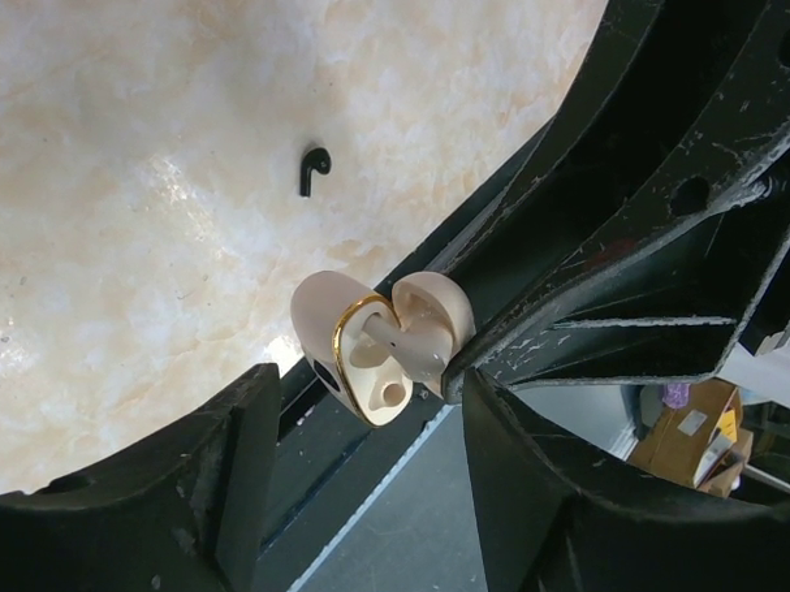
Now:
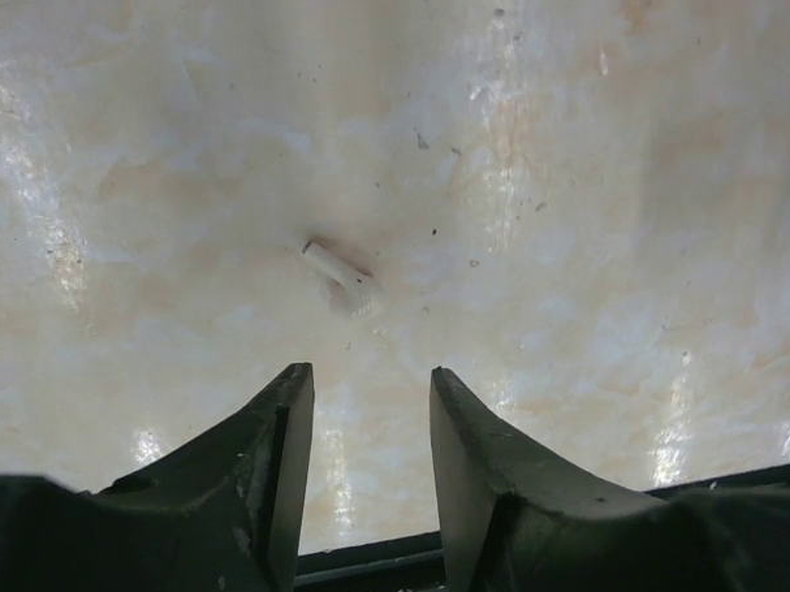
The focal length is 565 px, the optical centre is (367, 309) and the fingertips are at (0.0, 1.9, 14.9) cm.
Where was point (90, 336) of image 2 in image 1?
out of view
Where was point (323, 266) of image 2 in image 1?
out of view
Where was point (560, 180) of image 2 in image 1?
[22, 259]
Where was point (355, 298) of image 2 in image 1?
out of view
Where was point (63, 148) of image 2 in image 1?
out of view
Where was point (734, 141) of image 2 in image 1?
[123, 177]
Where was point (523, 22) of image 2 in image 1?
out of view
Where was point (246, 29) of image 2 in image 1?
out of view
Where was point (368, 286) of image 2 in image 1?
out of view
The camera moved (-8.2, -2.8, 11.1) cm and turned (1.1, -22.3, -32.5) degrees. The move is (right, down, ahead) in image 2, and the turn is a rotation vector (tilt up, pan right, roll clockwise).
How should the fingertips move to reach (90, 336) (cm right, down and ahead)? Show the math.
In image 1: out of view, so can't triangulate
Depth by eye ≈ 18.7 cm
Right of the camera = (x - centre x) · depth / focal length = (90 - 367) · 18.7 / 565 = -9.2 cm
Down from the camera = (y - centre y) · depth / focal length = (336 - 309) · 18.7 / 565 = 0.9 cm
From the fingertips = (right, down, depth) - fingertips = (-9.2, 0.9, 18.7) - (0.0, 1.9, 14.9) = (-9.2, -1.0, 3.8) cm
If I closed now, would that point be between the fingertips? no
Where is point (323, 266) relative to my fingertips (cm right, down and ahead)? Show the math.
In image 1: out of view, so can't triangulate
Depth by eye ≈ 18.3 cm
Right of the camera = (x - centre x) · depth / focal length = (323 - 367) · 18.3 / 565 = -1.4 cm
Down from the camera = (y - centre y) · depth / focal length = (266 - 309) · 18.3 / 565 = -1.4 cm
From the fingertips = (right, down, depth) - fingertips = (-1.4, -1.4, 18.3) - (0.0, 1.9, 14.9) = (-1.4, -3.3, 3.4) cm
If I closed now, would that point be between the fingertips? no
